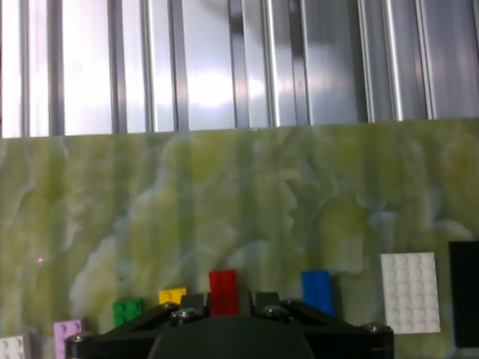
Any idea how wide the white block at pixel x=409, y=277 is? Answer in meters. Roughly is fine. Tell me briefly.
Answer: Maybe 0.03 metres.
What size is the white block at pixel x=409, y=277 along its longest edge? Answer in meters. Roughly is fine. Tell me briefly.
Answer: 0.05 metres, roughly.
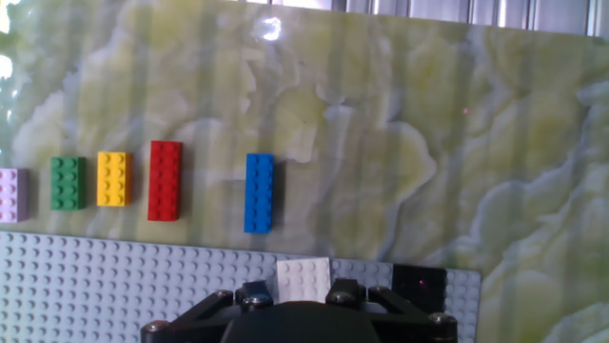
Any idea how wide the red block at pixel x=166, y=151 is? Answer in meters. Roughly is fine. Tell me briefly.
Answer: Maybe 0.02 metres.
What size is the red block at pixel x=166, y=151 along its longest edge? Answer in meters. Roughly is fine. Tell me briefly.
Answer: 0.05 metres, roughly.
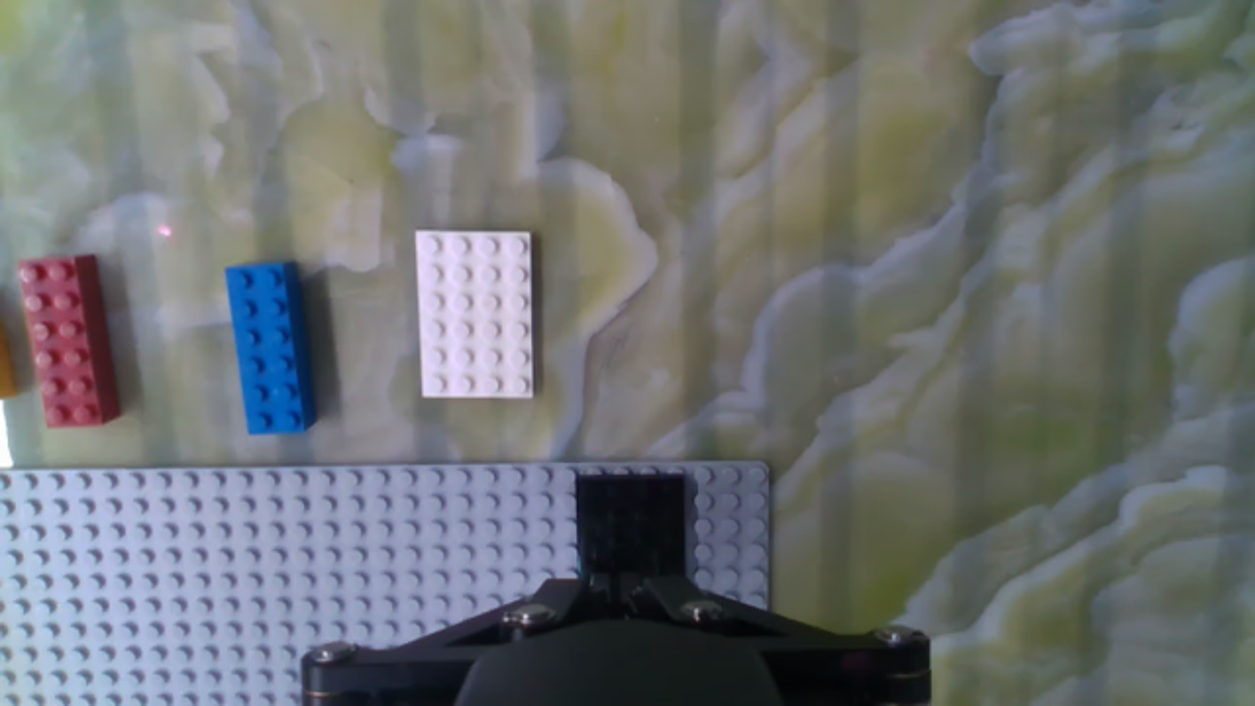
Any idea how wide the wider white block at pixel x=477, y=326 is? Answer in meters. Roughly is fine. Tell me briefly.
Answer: Maybe 0.03 metres.
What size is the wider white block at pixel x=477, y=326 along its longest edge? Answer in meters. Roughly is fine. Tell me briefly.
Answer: 0.05 metres, roughly.
